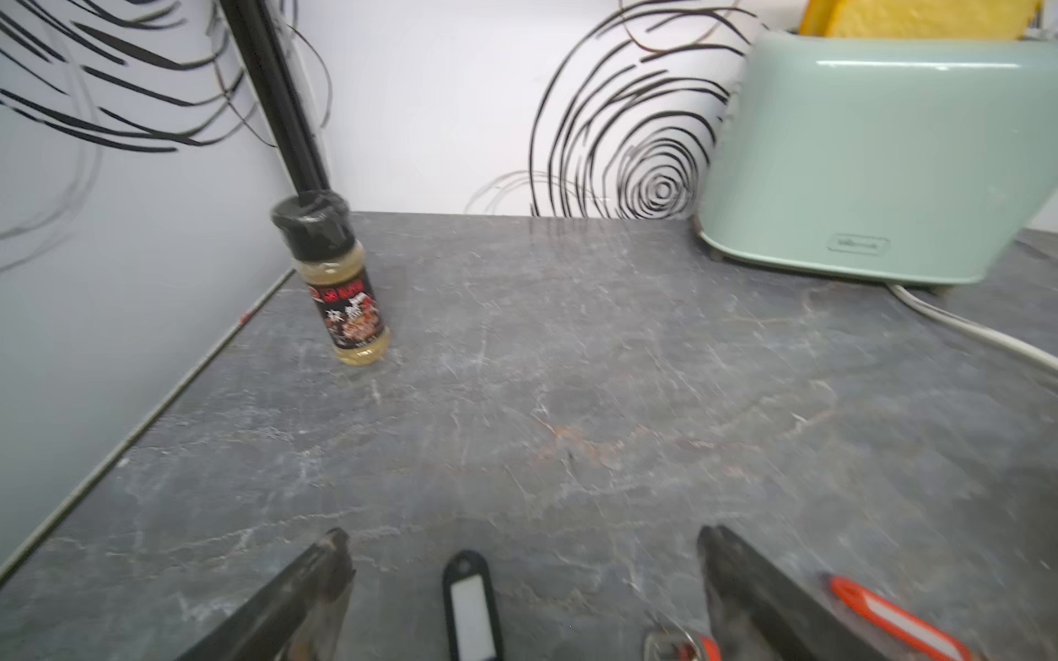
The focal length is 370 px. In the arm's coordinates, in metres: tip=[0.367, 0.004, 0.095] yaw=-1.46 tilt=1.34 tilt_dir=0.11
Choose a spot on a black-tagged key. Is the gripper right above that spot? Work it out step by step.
Black-tagged key: pixel (471, 606)
Spot straight below the gripper: (525, 642)
Error right in the image ≈ -0.024 m
Error up in the image ≈ 0.012 m
Image right, in the arm's axes = (cos(yaw), sin(yaw)) = (cos(-1.46), sin(-1.46)) = (0.111, -0.994)
Image up, in the arm's axes = (-sin(yaw), cos(yaw)) = (0.994, 0.111)
Move = error right × image right + error up × image up = -0.024 × (0.111, -0.994) + 0.012 × (0.994, 0.111) = (0.009, 0.025) m
Goal = tip + move = (0.367, 0.004) + (0.009, 0.025) = (0.376, 0.029) m
Length of the move = √(0.009² + 0.025²) = 0.027 m
Lined up (within 0.02 m)? 0.027 ≥ 0.02, so no
